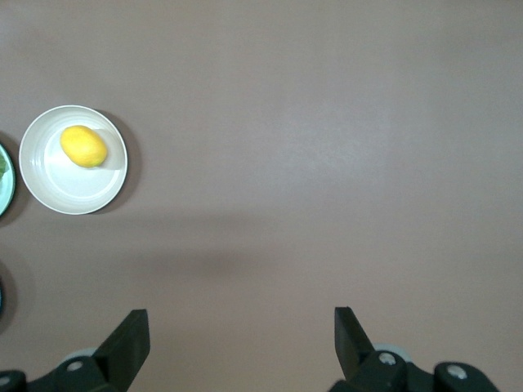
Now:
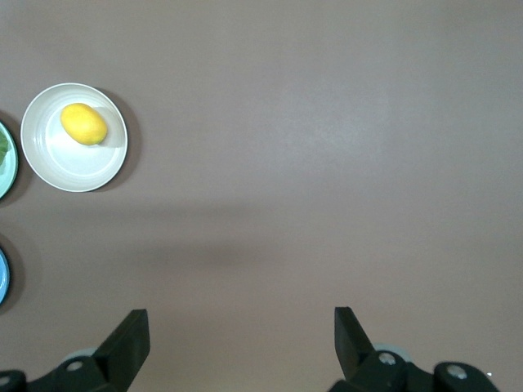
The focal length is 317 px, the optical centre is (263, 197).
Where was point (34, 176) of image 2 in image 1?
[31, 198]
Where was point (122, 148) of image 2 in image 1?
[122, 170]
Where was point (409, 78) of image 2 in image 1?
[411, 104]
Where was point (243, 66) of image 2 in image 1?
[245, 90]
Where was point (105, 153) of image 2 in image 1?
[104, 175]
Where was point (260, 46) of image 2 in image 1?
[262, 71]
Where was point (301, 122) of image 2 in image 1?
[303, 146]
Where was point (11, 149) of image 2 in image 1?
[8, 170]
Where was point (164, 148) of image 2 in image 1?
[164, 170]
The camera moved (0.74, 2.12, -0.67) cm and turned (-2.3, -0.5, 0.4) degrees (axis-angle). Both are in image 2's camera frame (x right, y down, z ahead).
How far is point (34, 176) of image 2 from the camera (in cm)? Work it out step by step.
Same point in image 1: (31, 198)
Lens distortion: small
With the camera's turn undone = (31, 198) rotated by (2.3, 0.5, -0.4) degrees = (35, 187)
Shift in y = 187 − 176 = 11 px
Pixels from centre = 187 − 197 = -10 px
Depth = (focal length × move down − pixels from centre × move ahead) / shift = (317 × 2.12 − (-10) × (-0.67)) / 11 = (672.04 − 6.7) / 11 = 665.34 / 11 = 60.5 cm
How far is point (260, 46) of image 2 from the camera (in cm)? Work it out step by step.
Same point in image 1: (262, 71)
Lens distortion: small
With the camera's turn undone = (262, 71) rotated by (2.3, 0.5, -0.4) degrees = (264, 56)
Shift in y = 56 − 46 = 10 px
Pixels from centre = 56 − 197 = -141 px
Depth = (focal length × move down − pixels from centre × move ahead) / shift = (317 × 2.12 − (-141) × (-0.67)) / 10 = (672.04 − 94.47) / 10 = 577.57 / 10 = 57.8 cm
